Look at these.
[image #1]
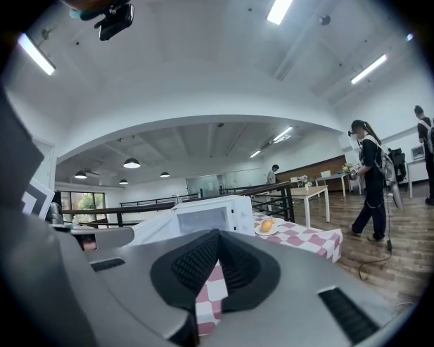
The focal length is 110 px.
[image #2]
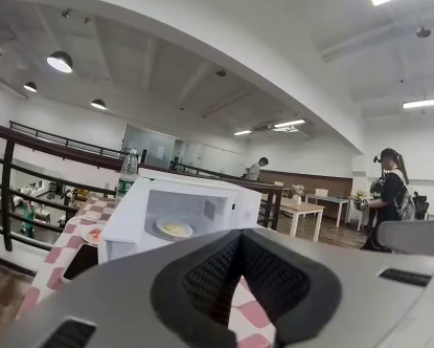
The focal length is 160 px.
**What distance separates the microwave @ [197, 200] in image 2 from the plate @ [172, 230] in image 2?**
About 0.23m

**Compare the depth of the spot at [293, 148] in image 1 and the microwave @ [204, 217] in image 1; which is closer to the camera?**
The microwave @ [204, 217] in image 1

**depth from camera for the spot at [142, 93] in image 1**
About 1.34m

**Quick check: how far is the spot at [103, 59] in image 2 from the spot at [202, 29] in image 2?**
About 3.32m

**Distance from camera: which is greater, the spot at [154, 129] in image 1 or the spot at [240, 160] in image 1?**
The spot at [240, 160] in image 1

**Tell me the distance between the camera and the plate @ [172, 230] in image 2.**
About 0.59m

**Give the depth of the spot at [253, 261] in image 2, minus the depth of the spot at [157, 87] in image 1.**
-1.29m

